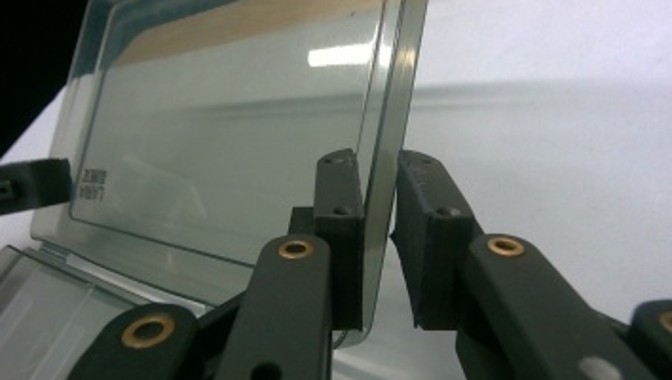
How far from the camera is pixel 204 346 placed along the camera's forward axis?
0.061 m

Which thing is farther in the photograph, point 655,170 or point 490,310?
point 655,170

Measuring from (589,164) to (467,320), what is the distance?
0.266 ft

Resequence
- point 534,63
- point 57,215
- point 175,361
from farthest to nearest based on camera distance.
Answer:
point 57,215
point 534,63
point 175,361

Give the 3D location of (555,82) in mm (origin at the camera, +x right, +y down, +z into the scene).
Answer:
(80, -39, 149)

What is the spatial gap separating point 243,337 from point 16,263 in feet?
0.658

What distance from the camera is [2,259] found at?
19.7 cm

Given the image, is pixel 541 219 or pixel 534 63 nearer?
pixel 541 219

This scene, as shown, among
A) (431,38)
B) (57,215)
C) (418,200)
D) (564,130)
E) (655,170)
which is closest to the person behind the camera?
(418,200)

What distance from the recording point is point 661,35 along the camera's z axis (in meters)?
0.138

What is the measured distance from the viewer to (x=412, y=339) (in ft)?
0.402

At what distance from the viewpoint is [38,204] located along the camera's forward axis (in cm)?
20.5

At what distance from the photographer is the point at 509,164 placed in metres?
0.139

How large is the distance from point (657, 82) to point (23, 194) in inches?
10.50

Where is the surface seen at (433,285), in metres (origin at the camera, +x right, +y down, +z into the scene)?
(0.018, 0.018, 0.077)

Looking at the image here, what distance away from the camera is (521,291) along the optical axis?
5.9cm

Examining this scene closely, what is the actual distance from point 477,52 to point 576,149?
0.069 m

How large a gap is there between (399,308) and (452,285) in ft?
0.187

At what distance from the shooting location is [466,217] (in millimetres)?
72

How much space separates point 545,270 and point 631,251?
6.1 centimetres

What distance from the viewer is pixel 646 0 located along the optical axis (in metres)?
0.149

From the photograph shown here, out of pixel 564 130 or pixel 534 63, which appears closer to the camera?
pixel 564 130

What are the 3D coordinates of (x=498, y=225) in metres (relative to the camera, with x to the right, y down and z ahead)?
(0.051, 0.011, 0.129)
